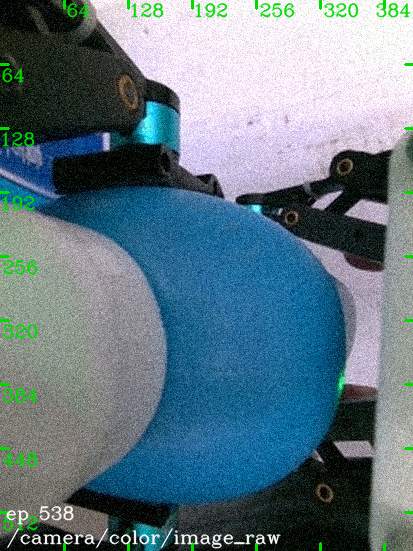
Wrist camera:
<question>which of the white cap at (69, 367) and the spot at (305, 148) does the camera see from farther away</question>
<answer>spot at (305, 148)</answer>
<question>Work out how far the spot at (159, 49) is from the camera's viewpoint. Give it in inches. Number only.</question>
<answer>14.2</answer>
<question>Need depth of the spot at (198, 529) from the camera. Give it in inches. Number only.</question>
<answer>16.0</answer>
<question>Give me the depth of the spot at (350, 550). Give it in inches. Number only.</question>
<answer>13.0</answer>
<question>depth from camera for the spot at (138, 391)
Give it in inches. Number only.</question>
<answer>2.6</answer>
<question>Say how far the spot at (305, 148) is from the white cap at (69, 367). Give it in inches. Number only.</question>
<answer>12.0</answer>
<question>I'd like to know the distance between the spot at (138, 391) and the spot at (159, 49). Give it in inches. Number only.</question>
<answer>15.0</answer>
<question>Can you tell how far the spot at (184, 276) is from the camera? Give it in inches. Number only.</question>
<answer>3.1</answer>
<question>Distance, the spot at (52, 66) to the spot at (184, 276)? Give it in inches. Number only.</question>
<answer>1.7</answer>
